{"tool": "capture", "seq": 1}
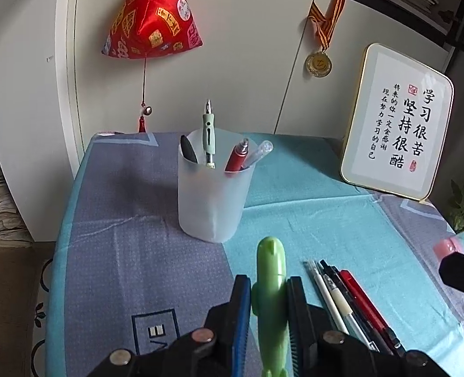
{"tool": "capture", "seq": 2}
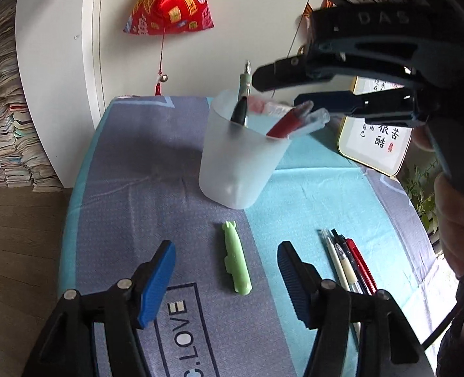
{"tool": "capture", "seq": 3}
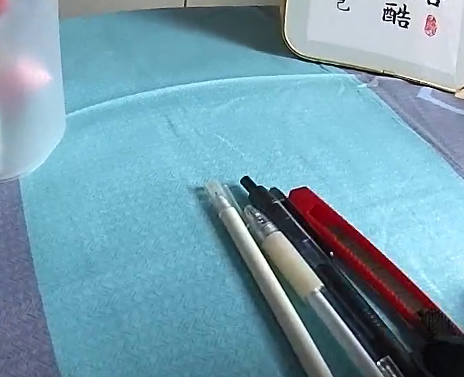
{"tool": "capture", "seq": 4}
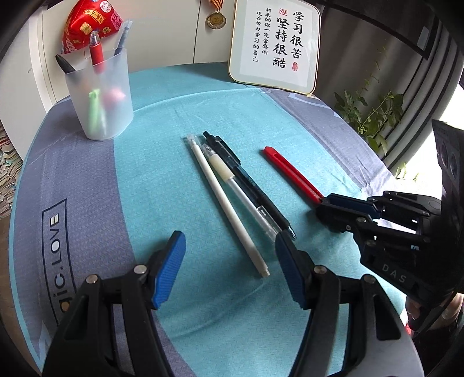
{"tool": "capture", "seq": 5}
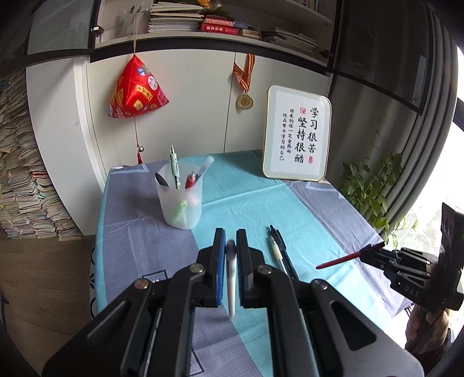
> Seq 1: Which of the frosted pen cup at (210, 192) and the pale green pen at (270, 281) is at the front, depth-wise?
The pale green pen
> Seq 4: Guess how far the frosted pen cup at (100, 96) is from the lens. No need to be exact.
Around 0.12 meters
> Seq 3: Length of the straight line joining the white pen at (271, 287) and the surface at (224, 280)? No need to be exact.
Around 0.02 meters
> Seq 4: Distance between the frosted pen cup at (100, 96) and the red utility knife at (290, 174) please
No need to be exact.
Around 0.21 meters
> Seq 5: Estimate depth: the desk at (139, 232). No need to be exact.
Around 0.28 meters
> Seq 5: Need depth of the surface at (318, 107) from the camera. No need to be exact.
Around 0.41 meters
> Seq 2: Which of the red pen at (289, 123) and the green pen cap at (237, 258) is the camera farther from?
The green pen cap
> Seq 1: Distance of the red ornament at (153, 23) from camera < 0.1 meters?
No
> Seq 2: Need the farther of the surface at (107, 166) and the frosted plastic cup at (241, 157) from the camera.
The surface at (107, 166)
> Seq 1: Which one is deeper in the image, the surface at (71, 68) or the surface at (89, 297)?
The surface at (71, 68)
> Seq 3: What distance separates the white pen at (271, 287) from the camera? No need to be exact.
Around 0.15 meters
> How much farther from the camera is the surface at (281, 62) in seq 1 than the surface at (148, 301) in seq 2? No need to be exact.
0.53 meters
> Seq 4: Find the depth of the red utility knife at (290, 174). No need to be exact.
Around 0.17 meters
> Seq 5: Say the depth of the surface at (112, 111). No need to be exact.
Around 0.42 meters
